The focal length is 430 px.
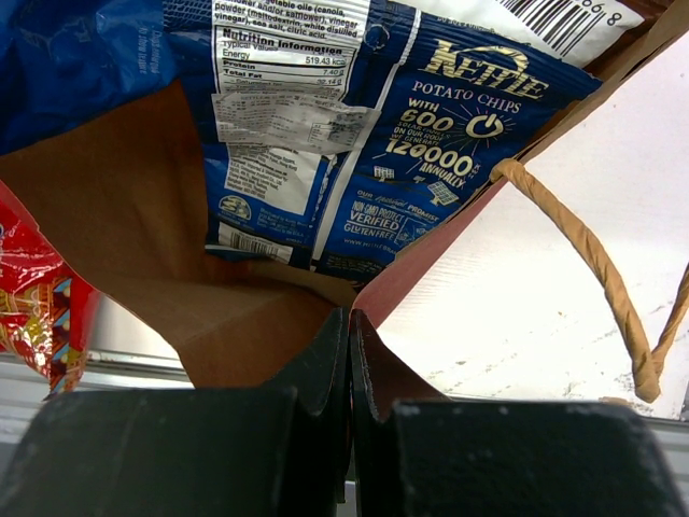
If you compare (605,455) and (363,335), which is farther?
(363,335)

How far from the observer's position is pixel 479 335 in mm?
383

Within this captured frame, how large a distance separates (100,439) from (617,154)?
1.341 feet

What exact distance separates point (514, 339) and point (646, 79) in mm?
238

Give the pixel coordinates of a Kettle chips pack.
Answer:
[431,141]

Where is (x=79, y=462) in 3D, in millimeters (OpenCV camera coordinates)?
(-20, 14, 30)

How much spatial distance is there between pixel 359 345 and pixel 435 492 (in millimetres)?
77

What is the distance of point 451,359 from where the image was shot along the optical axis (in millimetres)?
389

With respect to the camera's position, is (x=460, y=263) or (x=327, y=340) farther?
(x=460, y=263)

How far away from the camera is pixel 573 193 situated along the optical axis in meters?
0.355

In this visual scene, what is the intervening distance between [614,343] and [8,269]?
1.681 feet

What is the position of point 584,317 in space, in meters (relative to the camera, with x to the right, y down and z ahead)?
(0.205, 0.046, 0.373)

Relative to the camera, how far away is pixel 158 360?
39.1 centimetres

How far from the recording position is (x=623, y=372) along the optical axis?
14.91 inches

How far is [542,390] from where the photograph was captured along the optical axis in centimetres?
38.7

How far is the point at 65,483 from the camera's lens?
1.14 inches

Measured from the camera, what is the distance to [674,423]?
385 millimetres

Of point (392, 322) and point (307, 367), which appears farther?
point (392, 322)
